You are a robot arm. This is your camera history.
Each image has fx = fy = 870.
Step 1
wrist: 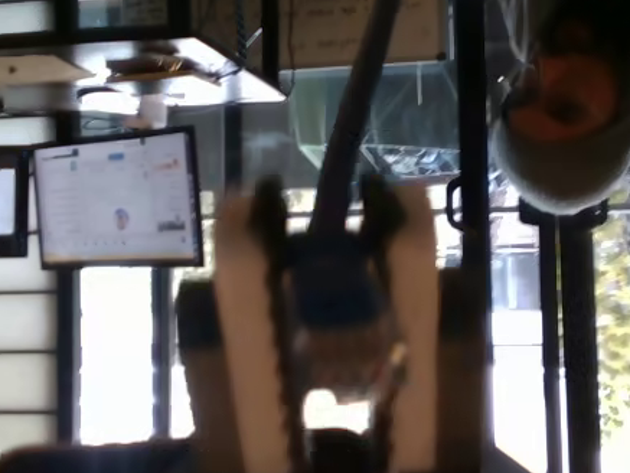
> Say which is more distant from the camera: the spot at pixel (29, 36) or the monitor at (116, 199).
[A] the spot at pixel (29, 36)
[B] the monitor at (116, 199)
[B]
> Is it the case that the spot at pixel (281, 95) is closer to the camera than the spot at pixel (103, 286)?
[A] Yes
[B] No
[A]
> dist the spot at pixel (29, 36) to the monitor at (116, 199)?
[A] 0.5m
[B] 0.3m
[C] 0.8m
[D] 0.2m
[A]
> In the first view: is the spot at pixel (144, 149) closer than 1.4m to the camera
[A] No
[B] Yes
[A]
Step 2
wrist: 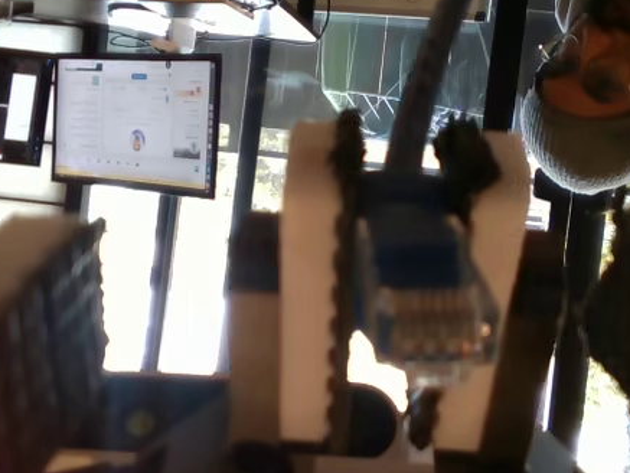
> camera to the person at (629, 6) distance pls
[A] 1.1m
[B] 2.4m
[A]
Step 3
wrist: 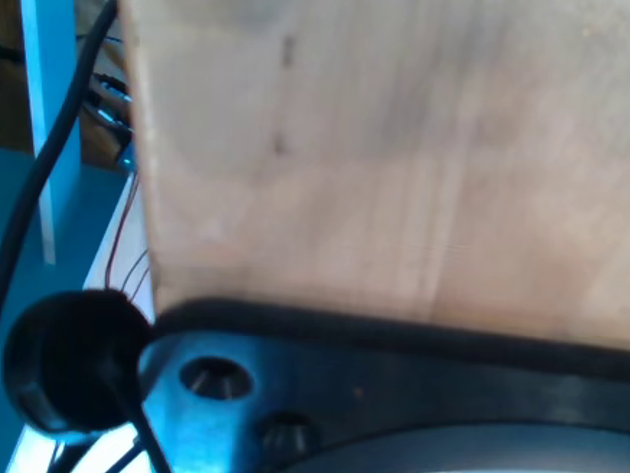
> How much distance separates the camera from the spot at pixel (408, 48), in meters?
0.1m
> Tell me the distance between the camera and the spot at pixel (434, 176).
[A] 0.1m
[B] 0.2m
[A]
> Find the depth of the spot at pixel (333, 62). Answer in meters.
0.1m
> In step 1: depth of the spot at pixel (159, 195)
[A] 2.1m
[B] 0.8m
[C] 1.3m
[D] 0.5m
[A]
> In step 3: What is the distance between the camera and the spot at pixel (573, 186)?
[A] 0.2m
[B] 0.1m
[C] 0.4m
[B]
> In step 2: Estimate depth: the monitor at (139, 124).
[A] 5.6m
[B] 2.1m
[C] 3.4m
[B]
